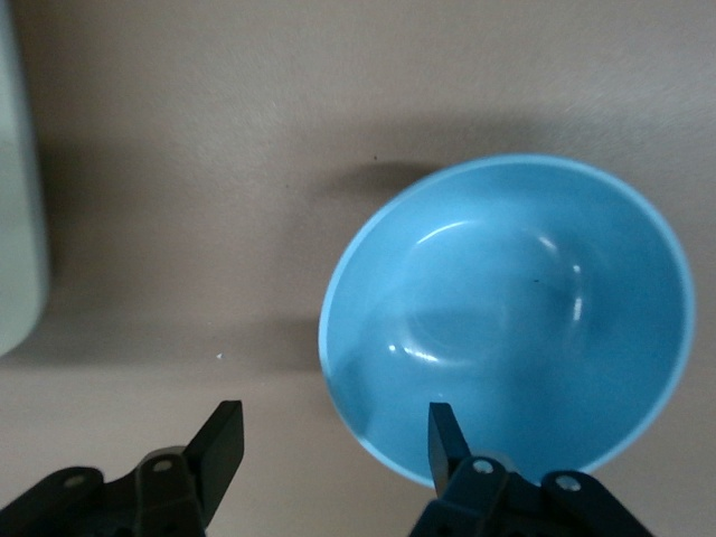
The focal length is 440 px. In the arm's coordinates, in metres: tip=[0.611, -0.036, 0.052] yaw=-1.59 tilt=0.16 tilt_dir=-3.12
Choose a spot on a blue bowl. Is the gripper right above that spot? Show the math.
Blue bowl: pixel (503, 323)
Where the gripper would land: (339, 372)
Error right in the picture ~ 0.078 m
Error up in the picture ~ 0.026 m
Picture right, in the arm's axes = (cos(yaw), sin(yaw)) = (cos(-1.59), sin(-1.59)) = (-0.019, -1.000)
Picture up, in the arm's axes = (-sin(yaw), cos(yaw)) = (1.000, -0.019)
Move = error right * picture right + error up * picture up = 0.078 * (-0.019, -1.000) + 0.026 * (1.000, -0.019) = (0.025, -0.078) m
Target = tip + move = (0.611, -0.036) + (0.025, -0.078) = (0.636, -0.114) m
Length of the move = sqrt(0.025**2 + (-0.078)**2) = 0.082 m
Lined up (within 0.02 m)? 0.082 >= 0.02, so no
